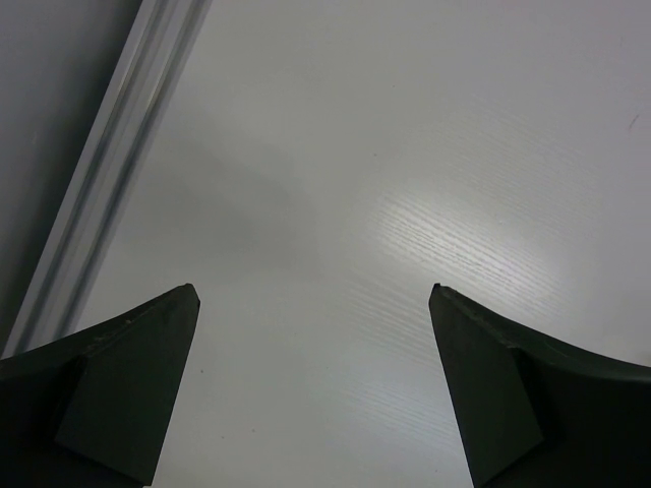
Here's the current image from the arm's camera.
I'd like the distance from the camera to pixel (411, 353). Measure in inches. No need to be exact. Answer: 13
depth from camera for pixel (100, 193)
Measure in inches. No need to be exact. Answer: 12
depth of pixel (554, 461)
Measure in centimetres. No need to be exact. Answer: 7
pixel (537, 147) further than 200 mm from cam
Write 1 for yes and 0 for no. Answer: 1
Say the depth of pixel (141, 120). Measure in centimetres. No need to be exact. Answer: 30
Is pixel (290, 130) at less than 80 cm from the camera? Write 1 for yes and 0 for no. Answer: 1
